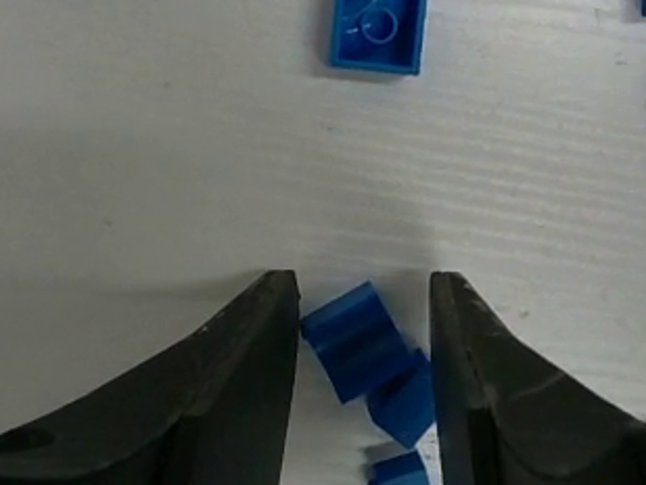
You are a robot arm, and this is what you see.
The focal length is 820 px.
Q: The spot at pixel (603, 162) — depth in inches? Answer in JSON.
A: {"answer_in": 6}
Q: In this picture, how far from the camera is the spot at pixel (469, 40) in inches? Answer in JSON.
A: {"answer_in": 6}
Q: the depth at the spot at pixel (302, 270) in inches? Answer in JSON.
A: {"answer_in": 6}
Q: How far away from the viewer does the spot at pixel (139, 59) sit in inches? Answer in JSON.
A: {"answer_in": 6}
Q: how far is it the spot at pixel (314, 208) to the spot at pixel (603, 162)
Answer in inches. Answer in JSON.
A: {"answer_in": 2}
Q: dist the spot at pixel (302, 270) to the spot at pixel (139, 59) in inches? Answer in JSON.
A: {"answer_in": 2}
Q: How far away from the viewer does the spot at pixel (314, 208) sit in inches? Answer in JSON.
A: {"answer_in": 6}
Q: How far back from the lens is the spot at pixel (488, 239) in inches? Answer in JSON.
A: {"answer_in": 6}
